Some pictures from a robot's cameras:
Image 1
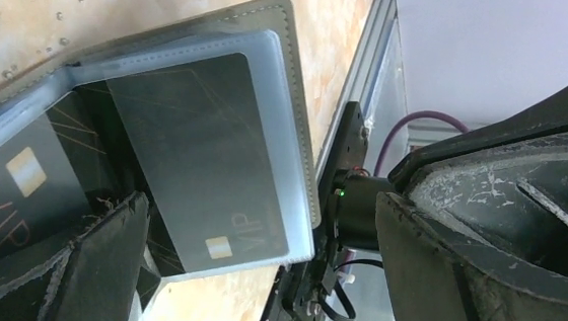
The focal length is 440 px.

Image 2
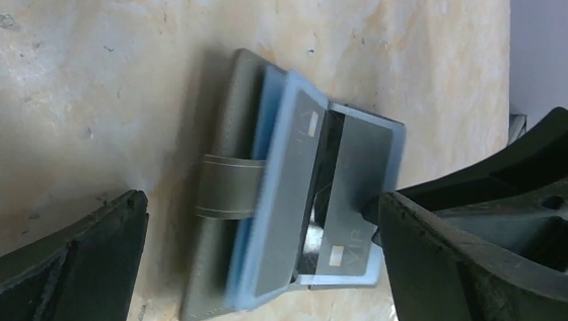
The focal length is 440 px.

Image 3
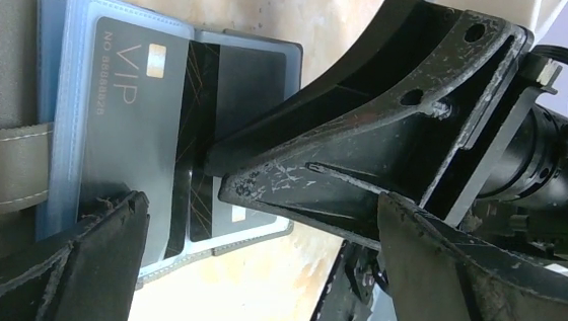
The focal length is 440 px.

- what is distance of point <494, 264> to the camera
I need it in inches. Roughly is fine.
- approximately 3in
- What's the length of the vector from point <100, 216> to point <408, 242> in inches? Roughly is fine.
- approximately 3in
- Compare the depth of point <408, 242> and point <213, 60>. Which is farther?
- point <213, 60>
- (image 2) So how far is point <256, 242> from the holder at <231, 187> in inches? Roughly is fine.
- approximately 1in
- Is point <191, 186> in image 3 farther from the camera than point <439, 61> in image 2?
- no
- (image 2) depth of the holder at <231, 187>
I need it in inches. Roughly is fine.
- approximately 6in
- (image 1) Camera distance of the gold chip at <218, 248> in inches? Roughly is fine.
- approximately 6in
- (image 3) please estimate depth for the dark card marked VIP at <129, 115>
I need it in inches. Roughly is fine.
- approximately 5in
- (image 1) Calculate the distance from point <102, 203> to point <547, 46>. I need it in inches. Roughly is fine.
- approximately 23in
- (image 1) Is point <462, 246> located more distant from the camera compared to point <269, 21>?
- no
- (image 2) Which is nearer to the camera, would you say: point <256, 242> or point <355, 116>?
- point <256, 242>
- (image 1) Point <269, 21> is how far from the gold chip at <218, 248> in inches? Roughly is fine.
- approximately 3in
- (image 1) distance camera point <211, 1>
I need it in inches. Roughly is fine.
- approximately 8in
